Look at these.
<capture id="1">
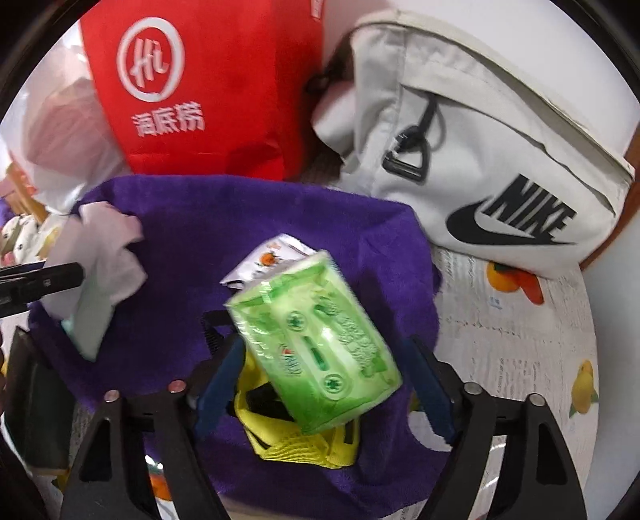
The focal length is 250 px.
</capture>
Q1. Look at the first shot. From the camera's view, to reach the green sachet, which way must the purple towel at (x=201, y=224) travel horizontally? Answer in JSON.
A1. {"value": "right"}

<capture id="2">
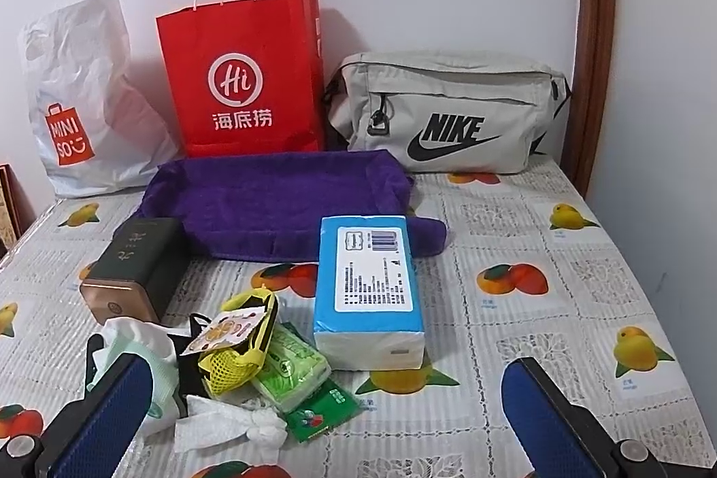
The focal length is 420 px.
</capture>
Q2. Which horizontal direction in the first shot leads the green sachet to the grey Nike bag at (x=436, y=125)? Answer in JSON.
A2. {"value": "right"}

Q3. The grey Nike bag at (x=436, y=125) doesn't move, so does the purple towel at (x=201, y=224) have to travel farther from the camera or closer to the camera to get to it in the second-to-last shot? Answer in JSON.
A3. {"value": "closer"}

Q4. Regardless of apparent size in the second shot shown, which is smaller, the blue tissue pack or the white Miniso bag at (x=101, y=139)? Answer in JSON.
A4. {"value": "blue tissue pack"}

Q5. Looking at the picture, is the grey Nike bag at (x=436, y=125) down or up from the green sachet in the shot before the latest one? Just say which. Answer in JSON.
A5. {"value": "up"}

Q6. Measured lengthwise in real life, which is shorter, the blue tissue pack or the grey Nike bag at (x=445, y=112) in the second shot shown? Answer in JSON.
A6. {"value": "blue tissue pack"}

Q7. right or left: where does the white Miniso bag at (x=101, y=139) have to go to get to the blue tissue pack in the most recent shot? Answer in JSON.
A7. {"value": "right"}

